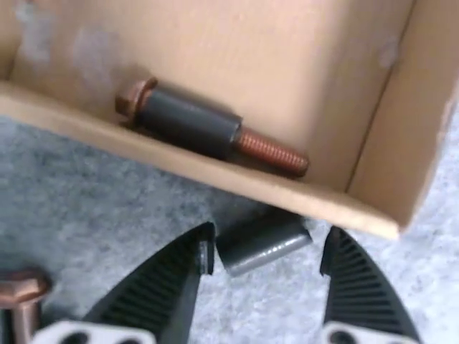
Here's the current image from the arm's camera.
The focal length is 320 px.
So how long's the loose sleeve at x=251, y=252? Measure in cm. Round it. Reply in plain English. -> Measured end to end, the loose sleeve at x=251, y=252 is approximately 4 cm.
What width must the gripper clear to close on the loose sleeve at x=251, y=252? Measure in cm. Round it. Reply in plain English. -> From the image, the width of the loose sleeve at x=251, y=252 is estimated at 2 cm.
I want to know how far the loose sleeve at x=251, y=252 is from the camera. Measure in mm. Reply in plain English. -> The camera is separated from the loose sleeve at x=251, y=252 by 125 mm.
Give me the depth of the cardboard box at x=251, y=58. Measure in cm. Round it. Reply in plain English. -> The cardboard box at x=251, y=58 lies at roughly 13 cm from the camera.
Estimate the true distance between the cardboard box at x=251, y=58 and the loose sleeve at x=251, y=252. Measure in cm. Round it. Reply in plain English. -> Straight-line distance, the cardboard box at x=251, y=58 to the loose sleeve at x=251, y=252: 8 cm.
